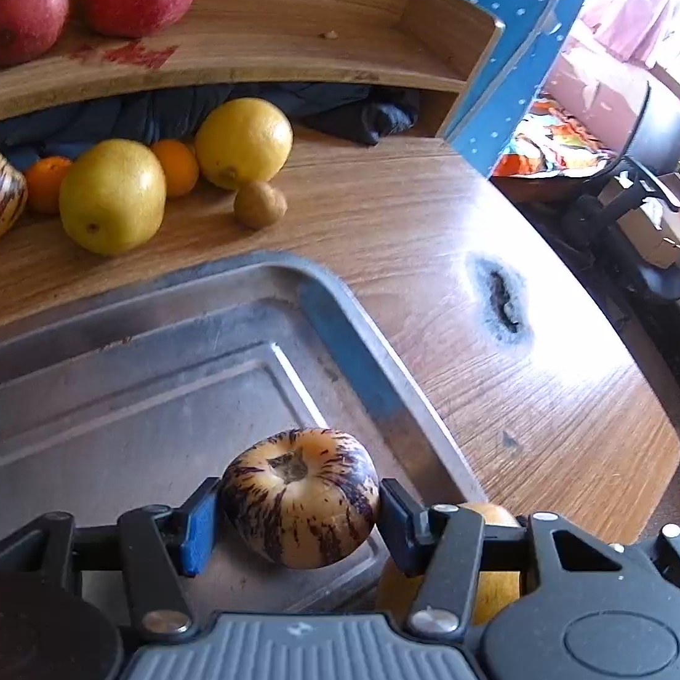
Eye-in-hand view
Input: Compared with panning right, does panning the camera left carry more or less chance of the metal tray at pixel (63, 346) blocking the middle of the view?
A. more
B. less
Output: A
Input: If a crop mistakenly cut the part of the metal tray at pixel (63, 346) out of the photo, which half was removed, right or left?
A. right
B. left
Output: B
